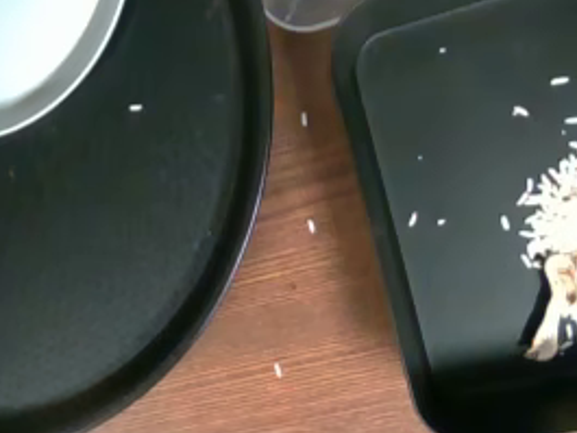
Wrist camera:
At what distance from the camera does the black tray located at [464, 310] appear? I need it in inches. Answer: Depth: 12.8 in.
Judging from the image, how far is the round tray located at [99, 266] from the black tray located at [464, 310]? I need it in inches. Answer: About 6.9 in apart.
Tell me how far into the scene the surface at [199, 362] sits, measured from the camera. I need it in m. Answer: The camera is 0.347 m from the surface at [199, 362].
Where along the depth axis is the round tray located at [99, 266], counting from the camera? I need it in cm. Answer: That's 34.3 cm.
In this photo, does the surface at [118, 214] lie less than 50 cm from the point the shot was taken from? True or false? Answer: True
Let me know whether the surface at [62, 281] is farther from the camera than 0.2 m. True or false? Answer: True
